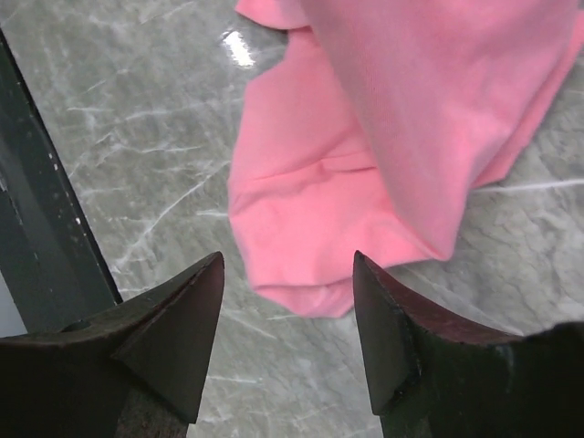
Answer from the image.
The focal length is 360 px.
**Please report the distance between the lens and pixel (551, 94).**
17.8 centimetres

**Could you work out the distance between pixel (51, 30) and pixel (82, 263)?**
20.0 centimetres

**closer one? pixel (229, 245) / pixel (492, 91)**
pixel (492, 91)

